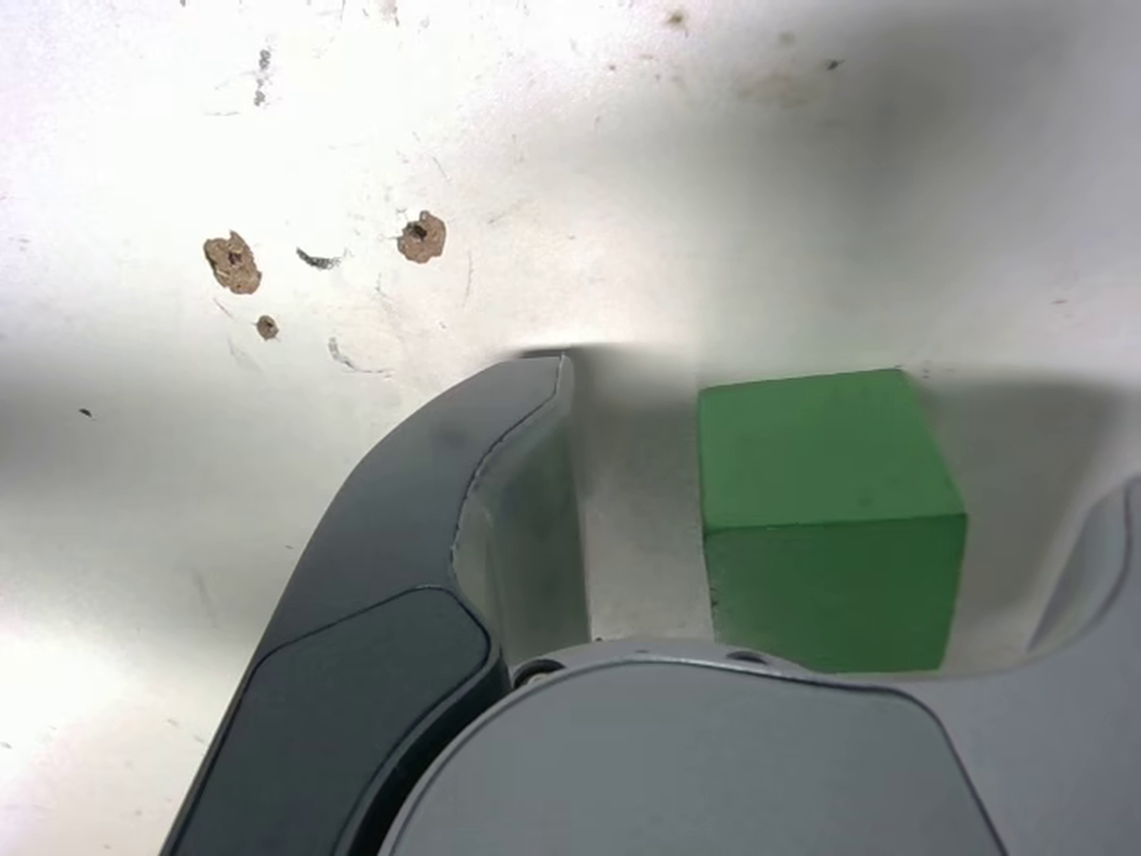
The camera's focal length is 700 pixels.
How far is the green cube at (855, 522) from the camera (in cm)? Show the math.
Actual size: about 3.8 cm
Opposite edges: (705, 531), (965, 516)
Size in pixels = sqrt((965 - 705)^2 + (531 - 516)^2) = 260 px
Distance from the camera = focal length * actual size / size in pixels = 700 * 3.8 / 260 = 10.2 cm
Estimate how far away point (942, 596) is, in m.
0.109
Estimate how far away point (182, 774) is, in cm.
28.6
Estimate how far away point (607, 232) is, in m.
0.124
